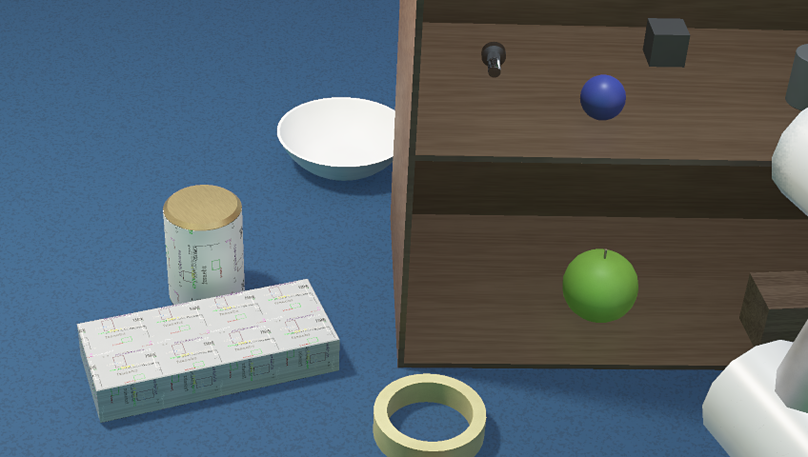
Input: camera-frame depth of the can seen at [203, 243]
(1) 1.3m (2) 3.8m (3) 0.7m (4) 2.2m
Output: 1
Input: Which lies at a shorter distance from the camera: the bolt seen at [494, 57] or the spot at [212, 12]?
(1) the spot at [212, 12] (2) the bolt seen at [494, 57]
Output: 2
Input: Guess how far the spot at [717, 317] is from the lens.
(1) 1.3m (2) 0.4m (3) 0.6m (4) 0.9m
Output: 1
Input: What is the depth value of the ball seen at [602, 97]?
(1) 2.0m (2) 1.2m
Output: 2
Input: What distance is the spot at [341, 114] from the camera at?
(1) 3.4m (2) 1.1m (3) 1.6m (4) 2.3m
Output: 3
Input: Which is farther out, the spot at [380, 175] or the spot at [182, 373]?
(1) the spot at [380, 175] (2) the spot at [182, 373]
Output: 1
